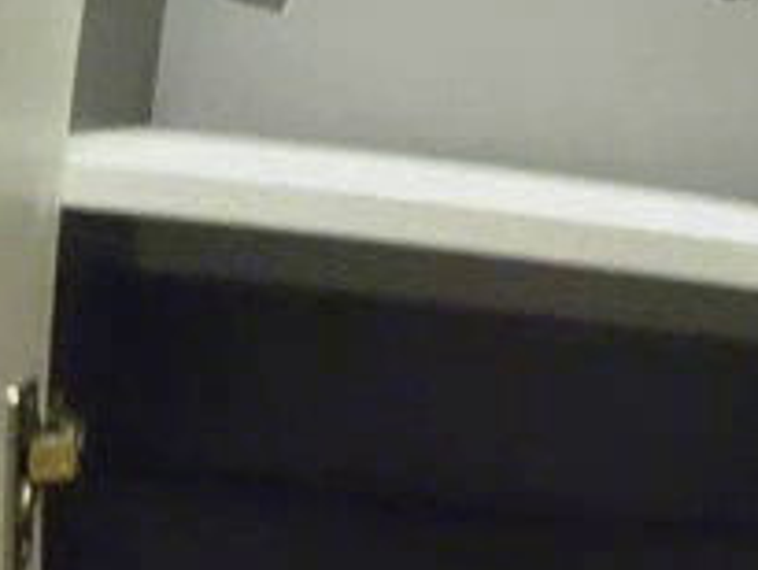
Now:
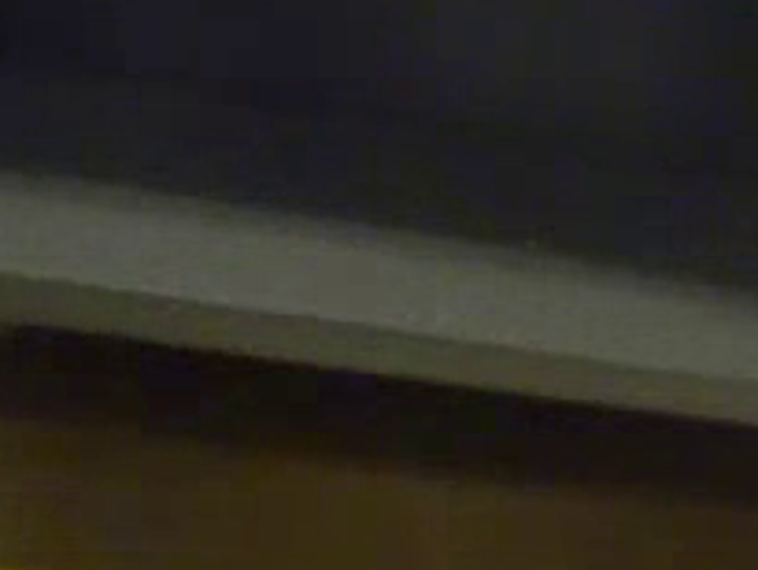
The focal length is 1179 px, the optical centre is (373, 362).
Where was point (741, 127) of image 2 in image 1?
out of view
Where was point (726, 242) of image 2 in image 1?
out of view
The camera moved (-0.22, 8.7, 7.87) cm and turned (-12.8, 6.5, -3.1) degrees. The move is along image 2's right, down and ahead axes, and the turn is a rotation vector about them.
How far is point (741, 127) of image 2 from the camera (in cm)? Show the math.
Match in image 1: out of view, so can't triangulate
Depth ≈ 58.7 cm
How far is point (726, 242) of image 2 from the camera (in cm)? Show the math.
Match in image 1: out of view, so can't triangulate
Depth ≈ 45.3 cm
